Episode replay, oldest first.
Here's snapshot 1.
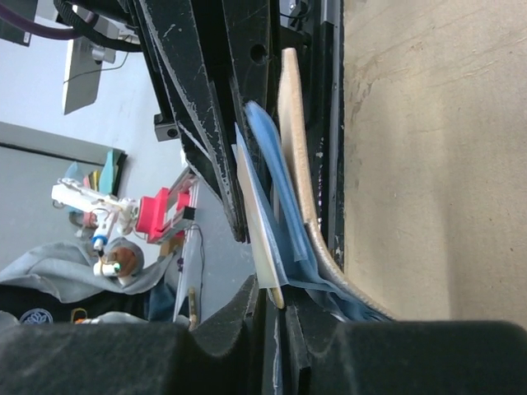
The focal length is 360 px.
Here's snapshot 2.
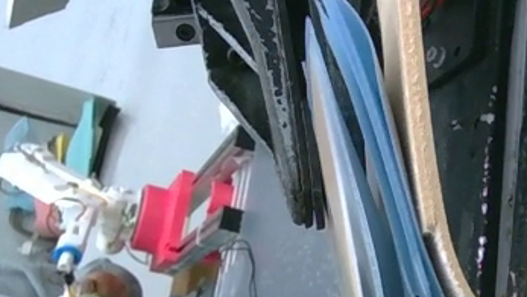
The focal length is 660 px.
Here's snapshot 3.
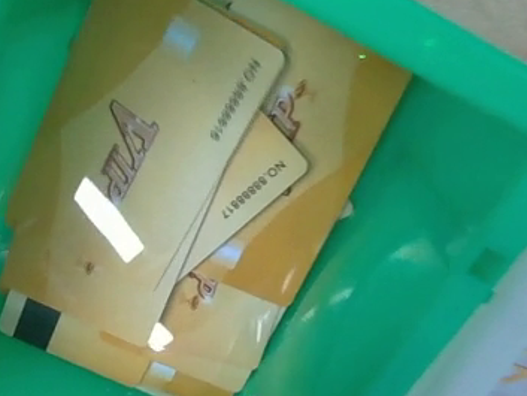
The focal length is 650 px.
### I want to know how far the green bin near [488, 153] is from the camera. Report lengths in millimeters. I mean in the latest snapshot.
Seen from the camera, the green bin near [488, 153] lies at a depth of 142 millimetres.

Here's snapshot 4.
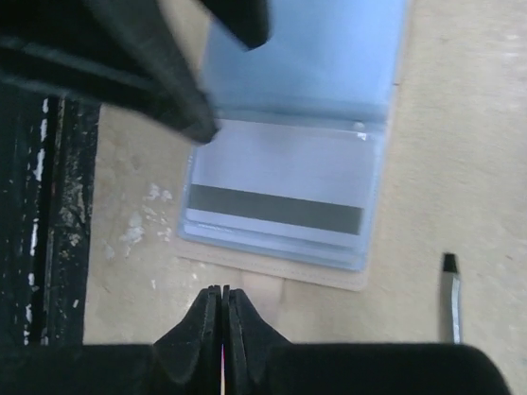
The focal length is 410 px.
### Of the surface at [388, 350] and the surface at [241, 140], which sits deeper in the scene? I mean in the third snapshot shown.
Between the surface at [388, 350] and the surface at [241, 140], the more distant from the lens is the surface at [241, 140].

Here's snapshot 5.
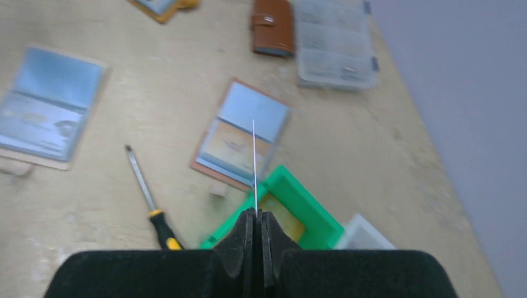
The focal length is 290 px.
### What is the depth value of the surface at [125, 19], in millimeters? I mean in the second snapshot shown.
The camera is separated from the surface at [125, 19] by 2974 millimetres.

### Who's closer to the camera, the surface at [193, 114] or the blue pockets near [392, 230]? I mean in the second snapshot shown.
Of the surface at [193, 114] and the blue pockets near [392, 230], the one in front from the camera's view is the blue pockets near [392, 230].

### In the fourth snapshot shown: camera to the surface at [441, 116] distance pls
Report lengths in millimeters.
The surface at [441, 116] is at a depth of 203 millimetres.

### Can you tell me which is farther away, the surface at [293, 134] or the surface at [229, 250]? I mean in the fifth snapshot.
Between the surface at [229, 250] and the surface at [293, 134], the one that lies farther from the camera is the surface at [293, 134].

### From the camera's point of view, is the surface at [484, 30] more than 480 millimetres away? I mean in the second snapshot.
Nope.

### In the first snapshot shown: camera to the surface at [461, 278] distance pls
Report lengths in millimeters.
The surface at [461, 278] lies at roughly 197 millimetres from the camera.

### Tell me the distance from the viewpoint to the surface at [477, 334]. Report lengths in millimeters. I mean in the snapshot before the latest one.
The surface at [477, 334] is at a depth of 195 millimetres.

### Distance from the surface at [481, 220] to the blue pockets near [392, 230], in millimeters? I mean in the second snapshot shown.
The distance separating the blue pockets near [392, 230] and the surface at [481, 220] is roughly 237 millimetres.

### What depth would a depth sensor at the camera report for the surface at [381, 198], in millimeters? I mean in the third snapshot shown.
In camera coordinates, the surface at [381, 198] has a depth of 190 millimetres.

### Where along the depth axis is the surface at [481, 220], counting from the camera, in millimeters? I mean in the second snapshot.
The surface at [481, 220] has a depth from the camera of 326 millimetres.

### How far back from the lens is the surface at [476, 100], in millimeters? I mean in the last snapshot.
Along the camera's viewing axis, the surface at [476, 100] is 454 millimetres out.

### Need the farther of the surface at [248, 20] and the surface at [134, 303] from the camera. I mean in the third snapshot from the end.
Between the surface at [248, 20] and the surface at [134, 303], the object deeper in the scene is the surface at [134, 303].

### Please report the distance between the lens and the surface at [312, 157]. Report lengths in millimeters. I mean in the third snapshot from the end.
Measured from the camera, the surface at [312, 157] is 194 millimetres away.

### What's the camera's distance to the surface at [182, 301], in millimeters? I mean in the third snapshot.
From where the picture was taken, the surface at [182, 301] is about 211 millimetres away.

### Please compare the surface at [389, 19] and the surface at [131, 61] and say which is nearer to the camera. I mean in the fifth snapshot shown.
Looking at the surface at [389, 19] and the surface at [131, 61], the camera sits closer to the surface at [131, 61].

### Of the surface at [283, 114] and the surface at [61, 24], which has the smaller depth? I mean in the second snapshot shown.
Between the surface at [61, 24] and the surface at [283, 114], the nearer to the camera turns out to be the surface at [283, 114].

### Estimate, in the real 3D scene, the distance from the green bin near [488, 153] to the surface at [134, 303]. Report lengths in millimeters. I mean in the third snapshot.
Taking depth into account, the green bin near [488, 153] and the surface at [134, 303] are 122 millimetres apart.

